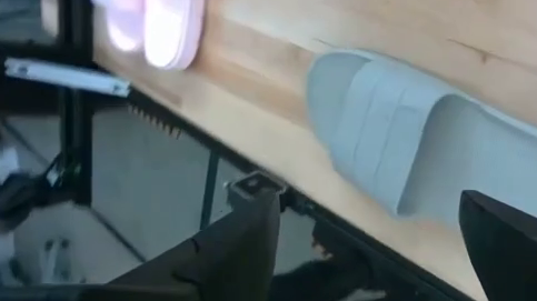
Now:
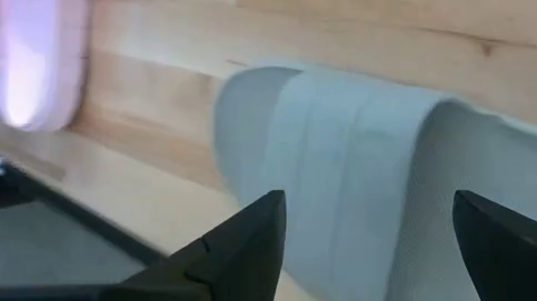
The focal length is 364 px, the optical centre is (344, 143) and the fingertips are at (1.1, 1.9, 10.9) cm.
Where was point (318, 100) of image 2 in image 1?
[379, 84]
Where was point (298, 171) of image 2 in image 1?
[363, 123]
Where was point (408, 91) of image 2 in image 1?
[430, 85]
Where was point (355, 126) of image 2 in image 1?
[398, 104]
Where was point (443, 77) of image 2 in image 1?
[455, 72]
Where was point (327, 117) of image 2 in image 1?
[383, 96]
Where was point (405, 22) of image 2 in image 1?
[436, 32]
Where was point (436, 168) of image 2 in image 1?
[443, 129]
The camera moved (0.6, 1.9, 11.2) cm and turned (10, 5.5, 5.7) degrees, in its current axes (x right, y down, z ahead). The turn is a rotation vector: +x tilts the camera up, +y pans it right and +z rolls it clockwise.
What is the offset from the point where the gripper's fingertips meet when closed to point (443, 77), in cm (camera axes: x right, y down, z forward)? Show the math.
In image 1: (455, 72)
Lens distortion: small
Without the rotation = (455, 72) rotated by (-10, -5.5, -5.7) degrees = (412, 129)
Disparity in y = 129 − 77 = 52 px
Pixels from centre = 129 − 143 = -14 px
Depth = (focal length × move down − pixels from centre × move ahead) ÷ disparity = (364 × 1.9 − (-14) × 11.2) ÷ 52 = (691.6 − (-156.8)) ÷ 52 = 848.4 ÷ 52 = 16.3 cm
Right of the camera = (x − centre x) × depth ÷ focal length = (443 − 344) × 16.3 ÷ 364 = 4.4 cm
Down from the camera = (y − centre y) × depth ÷ focal length = (77 − 143) × 16.3 ÷ 364 = -3.0 cm
Offset = (right, down, depth) − fingertips = (4.4, -3.0, 16.3) − (1.1, 1.9, 10.9) = (3.3, -4.9, 5.4) cm
Between the fingers? no
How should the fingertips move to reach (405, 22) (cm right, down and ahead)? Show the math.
In image 1: (436, 32)
Lens distortion: small
Without the rotation = (436, 32) rotated by (-10, -5.5, -5.7) degrees = (389, 94)
Disparity in y = 94 − 22 = 72 px
Pixels from centre = 94 − 143 = -49 px
Depth = (focal length × move down − pixels from centre × move ahead) ÷ disparity = (364 × 1.9 − (-49) × 11.2) ÷ 72 = (691.6 − (-548.8)) ÷ 72 = 1240.4 ÷ 72 = 17.2 cm
Right of the camera = (x − centre x) × depth ÷ focal length = (405 − 344) × 17.2 ÷ 364 = 2.9 cm
Down from the camera = (y − centre y) × depth ÷ focal length = (22 − 143) × 17.2 ÷ 364 = -5.7 cm
Offset = (right, down, depth) − fingertips = (2.9, -5.7, 17.2) − (1.1, 1.9, 10.9) = (1.8, -7.6, 6.3) cm
Between the fingers? no
